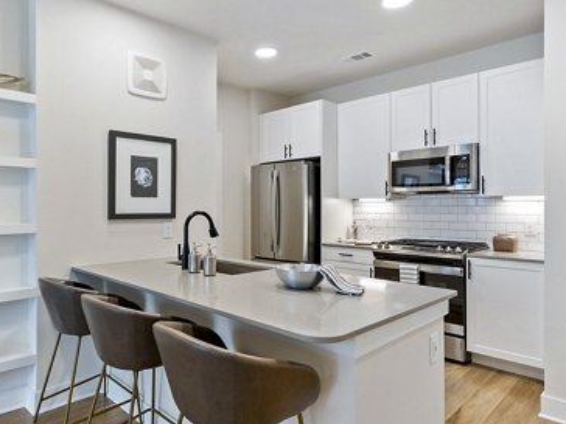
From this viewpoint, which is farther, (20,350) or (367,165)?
(367,165)

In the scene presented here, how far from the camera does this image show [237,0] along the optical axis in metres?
2.99

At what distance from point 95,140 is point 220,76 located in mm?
2226

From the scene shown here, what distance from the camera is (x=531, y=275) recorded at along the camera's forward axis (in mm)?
3465

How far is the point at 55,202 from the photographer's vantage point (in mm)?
2571

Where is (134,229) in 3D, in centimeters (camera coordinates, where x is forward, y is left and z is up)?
(304, 112, -13)

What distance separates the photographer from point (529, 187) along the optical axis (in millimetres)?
3727

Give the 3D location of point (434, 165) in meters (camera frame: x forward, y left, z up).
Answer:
(4.12, -1.34, 0.43)

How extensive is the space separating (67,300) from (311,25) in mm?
2764

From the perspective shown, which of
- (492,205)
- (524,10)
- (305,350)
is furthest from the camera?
(492,205)

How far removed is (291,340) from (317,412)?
0.88 feet

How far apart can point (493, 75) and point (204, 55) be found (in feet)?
7.97

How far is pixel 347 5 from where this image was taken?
10.5 feet

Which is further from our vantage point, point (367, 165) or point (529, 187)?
point (367, 165)

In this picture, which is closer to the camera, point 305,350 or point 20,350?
point 305,350

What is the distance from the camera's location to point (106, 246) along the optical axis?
2864 millimetres

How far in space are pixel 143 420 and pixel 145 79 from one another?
2347mm

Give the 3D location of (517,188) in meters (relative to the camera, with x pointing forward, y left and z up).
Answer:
(3.78, -1.86, 0.19)

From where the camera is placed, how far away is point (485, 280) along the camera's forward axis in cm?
365

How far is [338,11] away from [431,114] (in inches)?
57.0

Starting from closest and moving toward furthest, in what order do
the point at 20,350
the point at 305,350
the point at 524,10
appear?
the point at 305,350 < the point at 20,350 < the point at 524,10

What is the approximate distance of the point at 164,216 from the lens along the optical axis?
126 inches

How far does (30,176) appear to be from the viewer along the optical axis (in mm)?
2522
